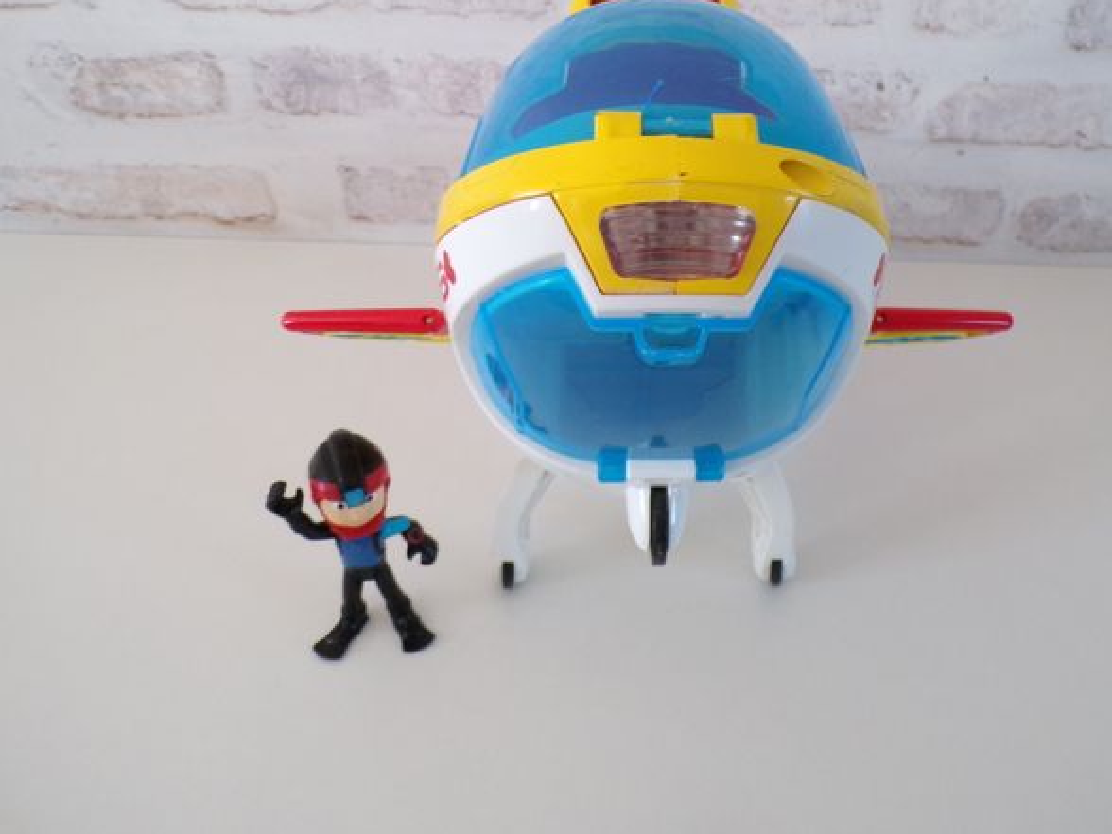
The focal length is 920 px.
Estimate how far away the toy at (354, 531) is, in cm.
29.2
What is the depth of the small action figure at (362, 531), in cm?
29.2
